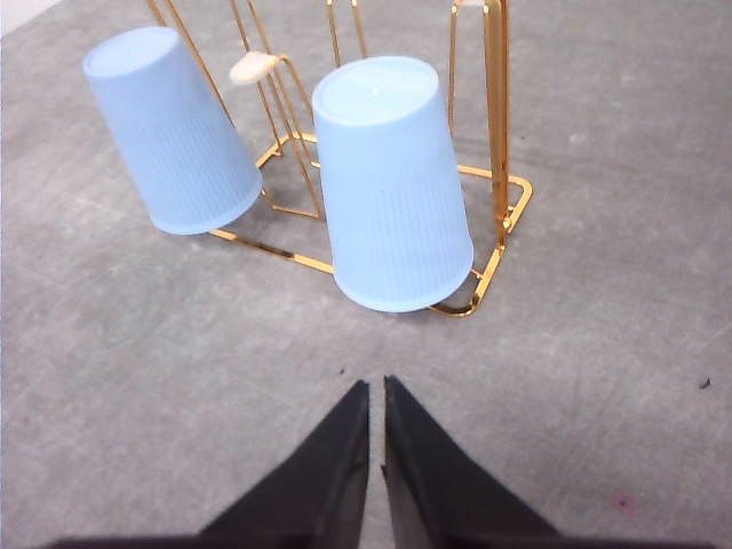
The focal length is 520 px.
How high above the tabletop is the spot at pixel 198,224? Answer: 4.7 centimeters.
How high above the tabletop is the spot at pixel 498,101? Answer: 11.4 centimeters.
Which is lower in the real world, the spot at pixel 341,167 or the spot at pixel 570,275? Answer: The spot at pixel 570,275.
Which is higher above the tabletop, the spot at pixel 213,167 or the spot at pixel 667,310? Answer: The spot at pixel 213,167.
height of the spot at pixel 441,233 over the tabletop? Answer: 8.0 centimeters.
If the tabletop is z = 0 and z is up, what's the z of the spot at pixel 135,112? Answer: 12.6 centimeters.
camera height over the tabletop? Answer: 26.8 centimeters.
